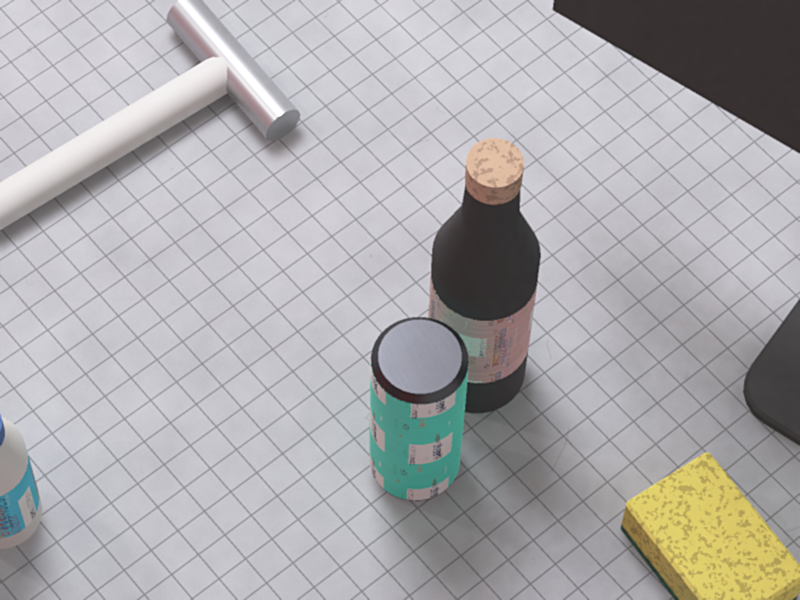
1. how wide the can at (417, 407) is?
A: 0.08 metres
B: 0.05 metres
B
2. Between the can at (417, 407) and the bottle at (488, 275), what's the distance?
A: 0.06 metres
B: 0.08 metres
B
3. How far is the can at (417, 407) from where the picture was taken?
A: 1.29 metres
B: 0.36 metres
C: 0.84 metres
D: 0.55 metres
A
